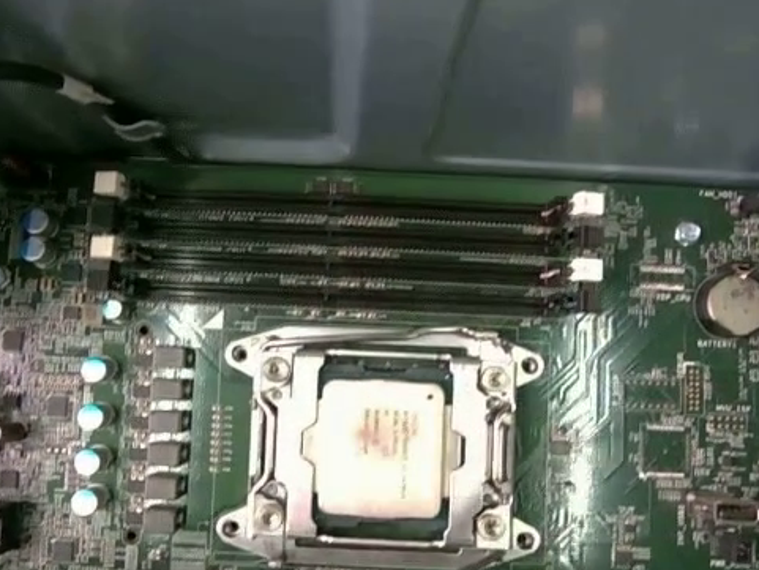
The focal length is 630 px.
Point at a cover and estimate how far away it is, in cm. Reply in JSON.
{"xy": [491, 447], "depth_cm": 19.5}
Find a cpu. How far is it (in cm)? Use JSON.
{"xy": [381, 450], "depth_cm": 19.4}
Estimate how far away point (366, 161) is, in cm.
20.5
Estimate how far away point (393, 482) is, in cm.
19.3
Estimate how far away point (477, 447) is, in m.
0.195
